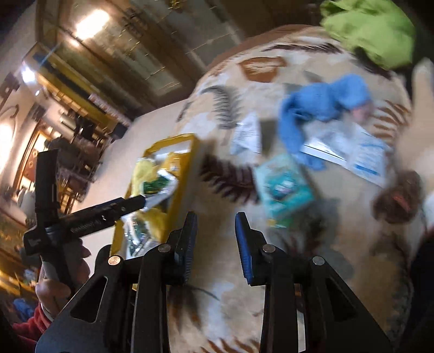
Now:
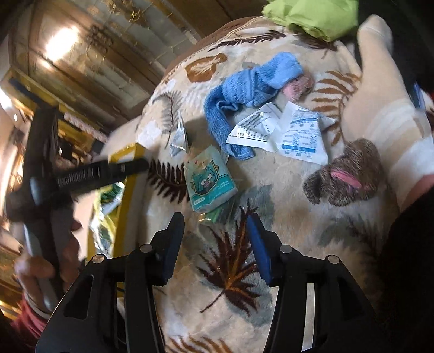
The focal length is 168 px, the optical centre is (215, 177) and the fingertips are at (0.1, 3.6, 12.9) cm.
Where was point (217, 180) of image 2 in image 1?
[297, 189]
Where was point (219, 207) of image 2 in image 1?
[293, 215]
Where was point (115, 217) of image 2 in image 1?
[164, 209]
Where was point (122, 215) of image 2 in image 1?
[172, 209]
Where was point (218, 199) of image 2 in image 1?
[296, 207]
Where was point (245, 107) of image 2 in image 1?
[314, 119]
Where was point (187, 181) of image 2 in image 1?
[259, 184]
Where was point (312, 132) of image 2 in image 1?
[378, 157]
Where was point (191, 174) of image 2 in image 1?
[264, 178]
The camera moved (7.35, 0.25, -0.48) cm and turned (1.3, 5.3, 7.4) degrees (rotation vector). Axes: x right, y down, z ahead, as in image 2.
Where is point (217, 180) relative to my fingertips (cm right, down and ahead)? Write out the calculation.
Same point in image 1: (297, 189)
Lens distortion: too large to triangulate
Depth by eye ≈ 18.0 cm
Right of the camera = (x - centre x) × depth / focal length = (217 - 215) × 18.0 / 168 = 0.2 cm
Down from the camera = (y - centre y) × depth / focal length = (180 - 177) × 18.0 / 168 = 0.3 cm
From the fingertips = (right, down, depth) - fingertips = (0.2, 0.3, 18.0) - (0.1, 3.6, 12.9) = (0.1, -3.3, 5.1) cm
Would closing now pinch that exact spot? no
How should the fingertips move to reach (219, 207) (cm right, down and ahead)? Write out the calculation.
Same point in image 1: (293, 215)
Lens distortion: too large to triangulate
Depth by eye ≈ 18.8 cm
Right of the camera ≈ 0.5 cm
Down from the camera ≈ 3.5 cm
From the fingertips = (right, down, depth) - fingertips = (0.5, 3.5, 18.8) - (0.1, 3.6, 12.9) = (0.4, -0.1, 5.9) cm
Would closing now pinch that exact spot? no
